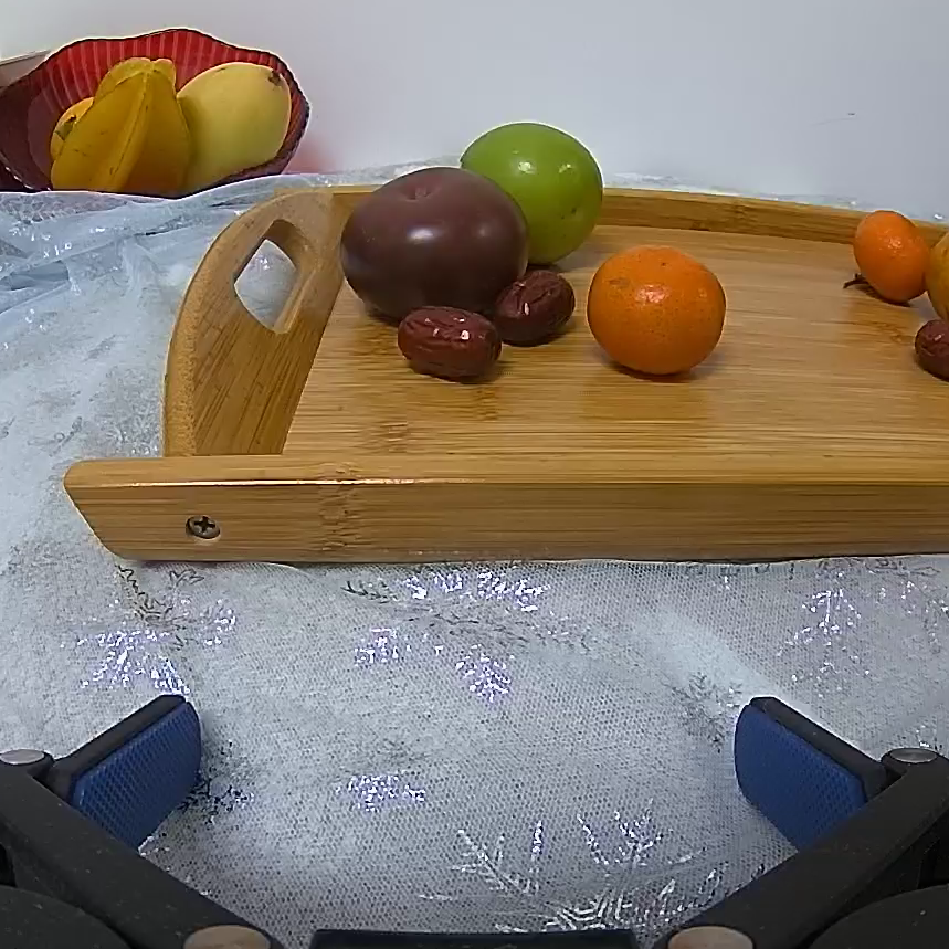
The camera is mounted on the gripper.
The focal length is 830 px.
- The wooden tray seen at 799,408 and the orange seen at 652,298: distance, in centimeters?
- About 5.7 cm.
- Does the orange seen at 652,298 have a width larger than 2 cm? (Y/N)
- Y
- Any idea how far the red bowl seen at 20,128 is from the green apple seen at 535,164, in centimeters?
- My estimate is 37.4 cm.
